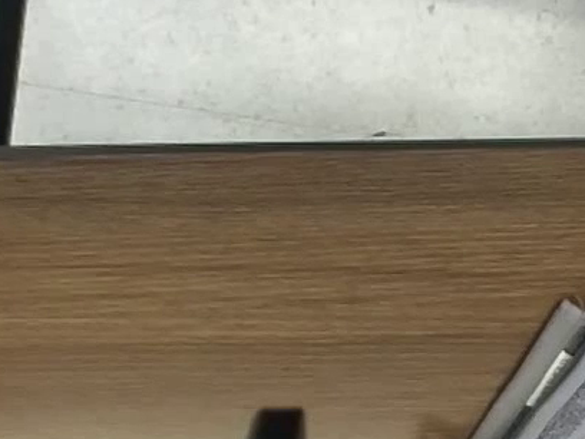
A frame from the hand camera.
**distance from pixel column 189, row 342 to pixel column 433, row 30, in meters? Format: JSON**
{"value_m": 0.736}

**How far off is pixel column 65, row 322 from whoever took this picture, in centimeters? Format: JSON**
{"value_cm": 57.9}

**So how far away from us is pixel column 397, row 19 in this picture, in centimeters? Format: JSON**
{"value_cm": 122.7}

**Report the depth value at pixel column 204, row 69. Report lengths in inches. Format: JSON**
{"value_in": 49.3}

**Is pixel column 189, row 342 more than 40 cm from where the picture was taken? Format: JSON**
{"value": true}

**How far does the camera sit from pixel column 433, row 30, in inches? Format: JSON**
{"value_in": 48.6}

